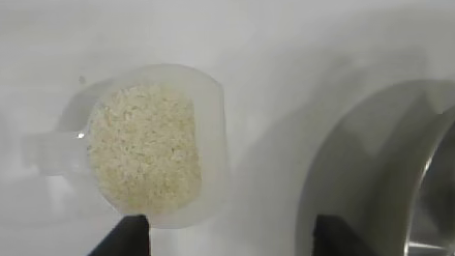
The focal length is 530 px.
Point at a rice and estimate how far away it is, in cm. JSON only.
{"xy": [141, 136], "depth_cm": 24.2}
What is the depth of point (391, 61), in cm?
35.9
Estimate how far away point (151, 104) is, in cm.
24.8
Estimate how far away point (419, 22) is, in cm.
37.1
